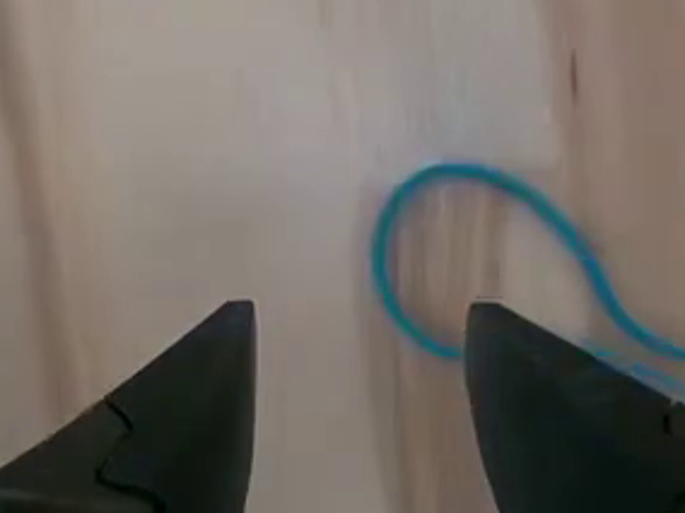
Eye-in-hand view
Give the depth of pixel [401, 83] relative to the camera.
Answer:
14.7 centimeters
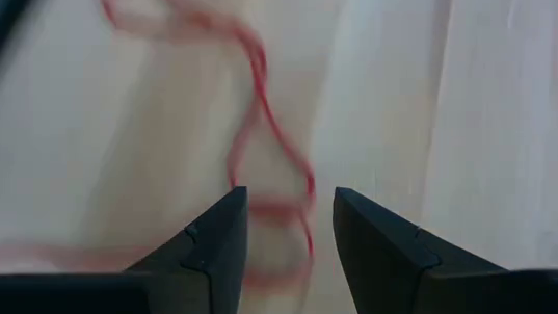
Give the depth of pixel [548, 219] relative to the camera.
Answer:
13.2 centimeters
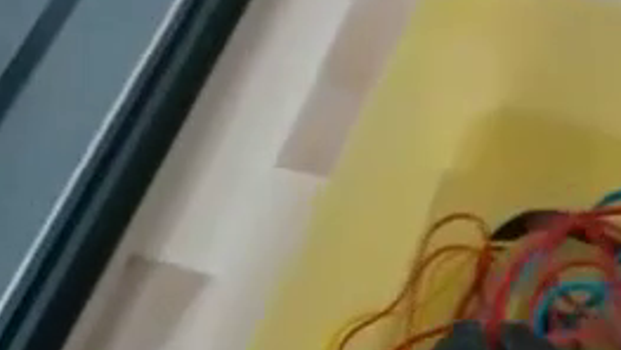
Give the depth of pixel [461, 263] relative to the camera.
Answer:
28.2 centimeters
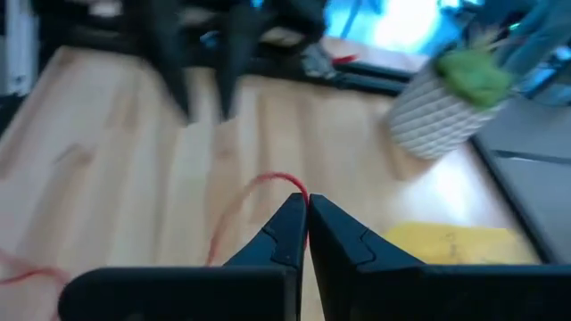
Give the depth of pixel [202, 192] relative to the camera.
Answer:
35.7 centimeters
